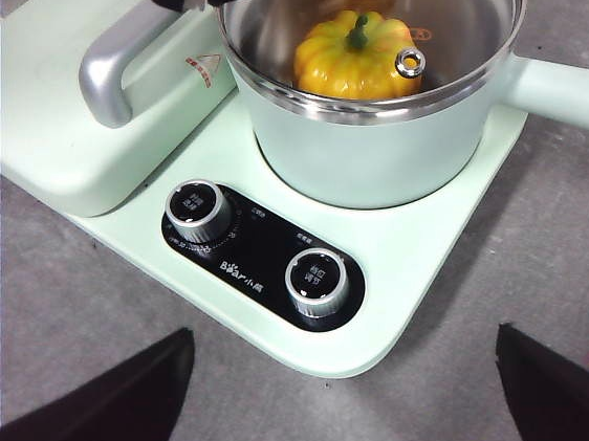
Along the gripper's pointing direction, the steamer at x=367, y=135 lies ahead of the fingertips by 0.124 metres.
The range from the camera to the griddle cover at x=53, y=104 is 0.296 metres.
Taken left-right from the claw, the steamer at x=367, y=135 is located 0.011 metres to the right.
The left/right gap between the gripper fingers and the pumpkin at x=352, y=58 measures 0.005 metres to the right.
In the photo, the griddle cover at x=53, y=104 is found to the left of the gripper.
The forward distance from the fingertips along the tool axis to the pumpkin at x=352, y=58 is 0.186 metres.
Seen from the hand camera, aiming at the griddle cover at x=53, y=104 calls for a shift up.
